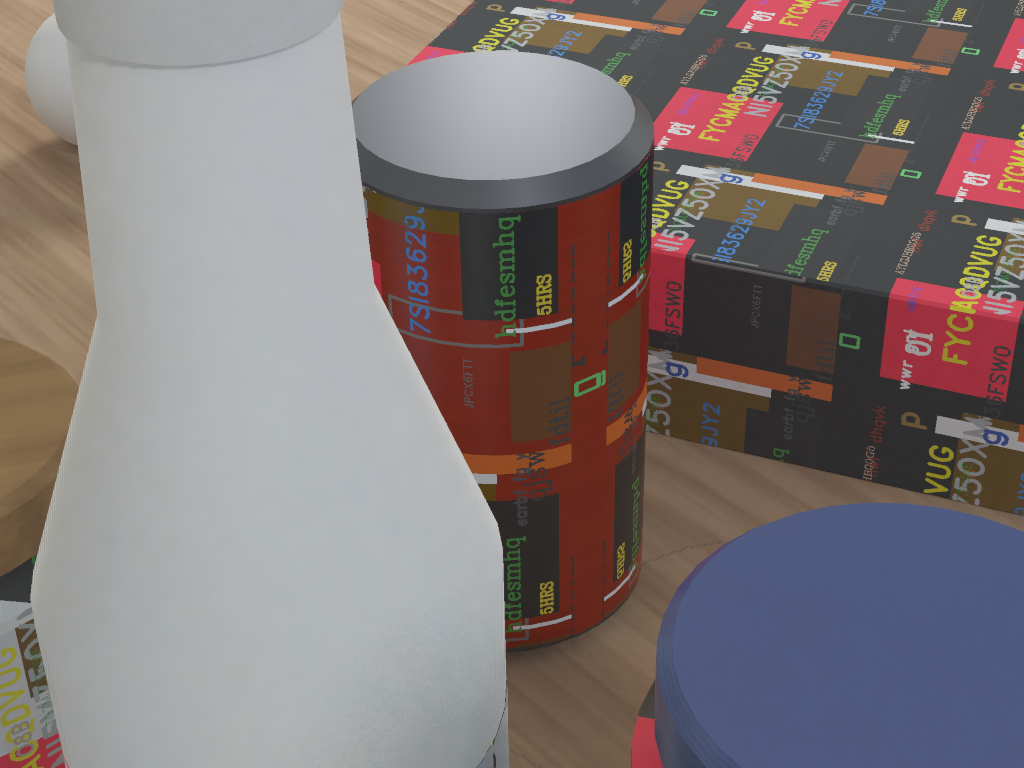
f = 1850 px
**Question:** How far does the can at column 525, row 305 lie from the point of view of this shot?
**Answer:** As far as I can tell, the can at column 525, row 305 is 36.4 centimeters from the camera.

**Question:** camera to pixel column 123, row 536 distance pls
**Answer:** Looking through the camera, pixel column 123, row 536 is about 21.0 centimeters away.

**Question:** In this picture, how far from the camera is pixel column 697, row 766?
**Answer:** The range from the camera to pixel column 697, row 766 is 22.2 centimeters.

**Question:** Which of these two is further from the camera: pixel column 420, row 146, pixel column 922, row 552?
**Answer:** From the camera's viewpoint, the farther of pixel column 420, row 146 and pixel column 922, row 552 is pixel column 420, row 146.

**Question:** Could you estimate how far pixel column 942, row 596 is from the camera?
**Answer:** The estimated depth of pixel column 942, row 596 from the camera is 24.1 centimeters.

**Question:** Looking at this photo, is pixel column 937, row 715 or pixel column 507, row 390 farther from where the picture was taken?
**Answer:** Between pixel column 937, row 715 and pixel column 507, row 390, the object deeper in the scene is pixel column 507, row 390.

